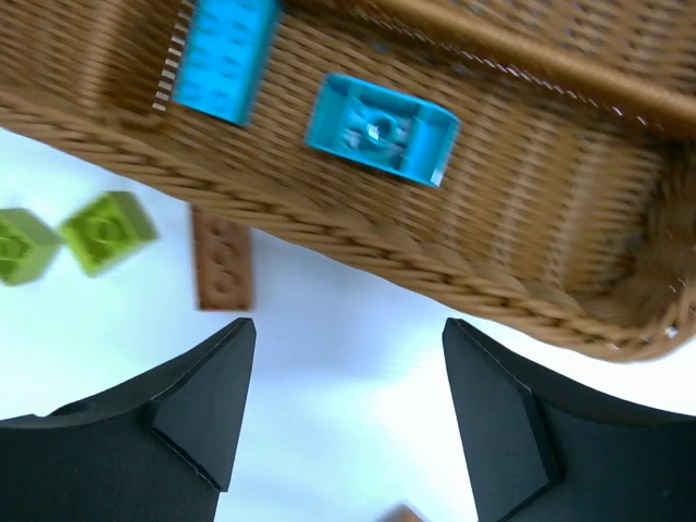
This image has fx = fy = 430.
[request] Please report the distance between the lens and the brown brick @ (221, 272). In inches, please. Digits only.
[reply] 9.4
[request] From this vantage point, how far off is the surface at (380, 353) (inches)? Digits only.
[reply] 9.7
[request] Quick check: how far is the surface at (405, 405) from the brown brick @ (221, 272) (inches)? Digits only.
[reply] 5.1
[request] Is the surface at (67, 301) or is the surface at (488, 283) the farther one from the camera?
[reply] surface at (67, 301)
[request] Let me know whether the surface at (250, 407) is farther from the camera than 4 inches. Reply YES or NO.
[reply] YES
[request] Estimate the camera's range to the surface at (159, 244). In inches, please. Digits only.
[reply] 9.8
